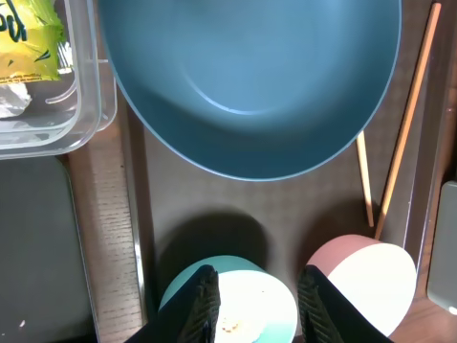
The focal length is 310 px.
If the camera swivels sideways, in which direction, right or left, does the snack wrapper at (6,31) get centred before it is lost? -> Left
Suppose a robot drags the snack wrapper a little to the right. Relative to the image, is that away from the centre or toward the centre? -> Toward the centre
